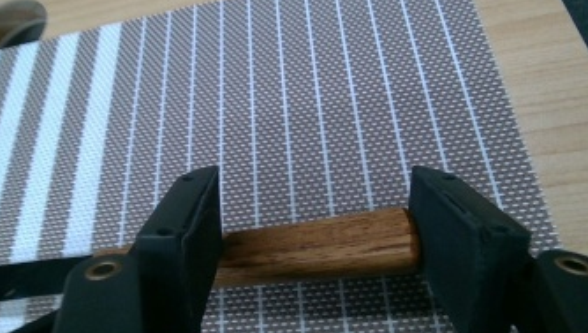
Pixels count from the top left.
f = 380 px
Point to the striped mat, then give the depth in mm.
<308, 90>, 149 mm
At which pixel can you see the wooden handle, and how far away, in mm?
<317, 244>, 93 mm
